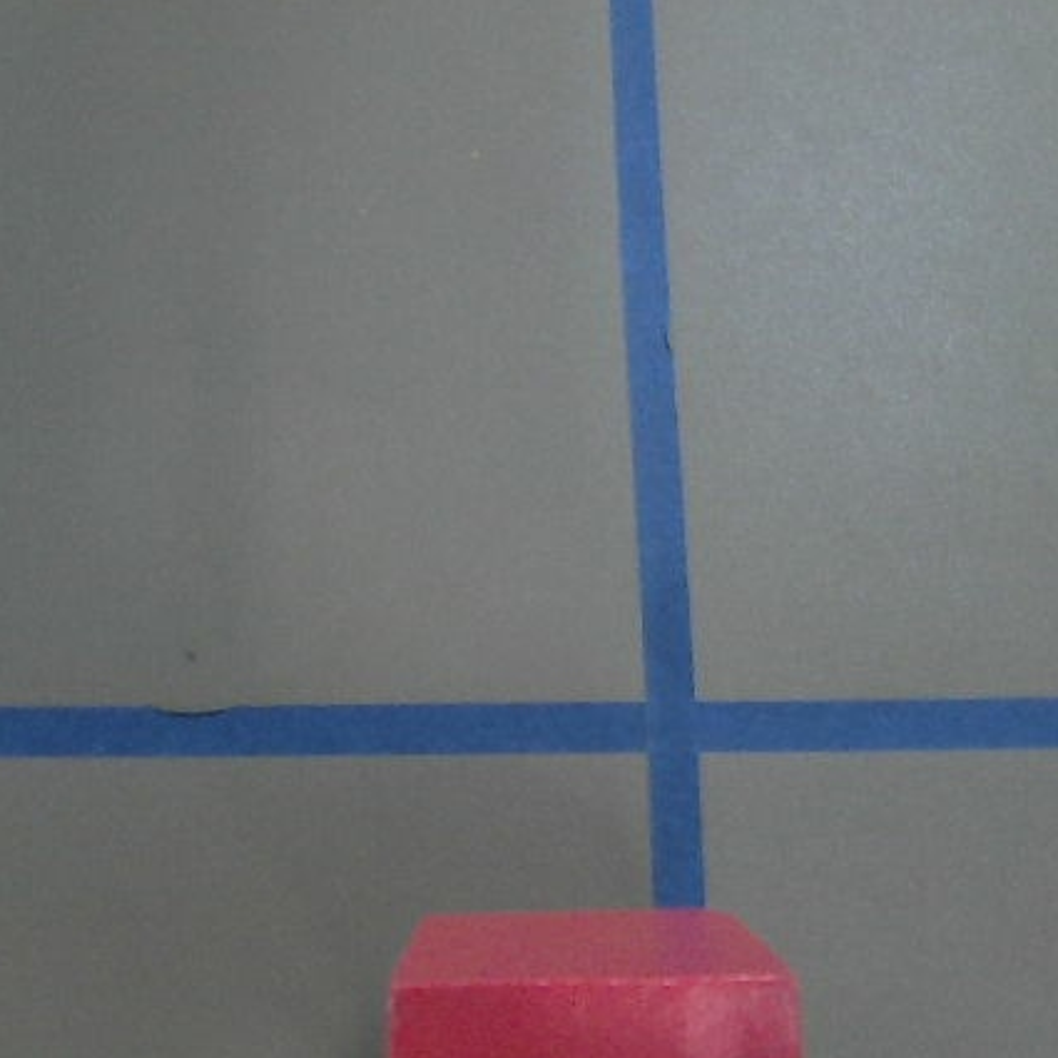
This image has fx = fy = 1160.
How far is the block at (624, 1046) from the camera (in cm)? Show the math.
Physical size ≈ 5.1 cm
Endpoints: (389, 1046), (800, 1046)
Apparent size = 800 - 389 = 411 px
Distance = focal length · physical size / apparent size = 1160 · 5.1 / 411 = 14.4 cm
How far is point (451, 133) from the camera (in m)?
0.263
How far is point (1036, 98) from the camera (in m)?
0.262
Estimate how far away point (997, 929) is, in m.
0.219
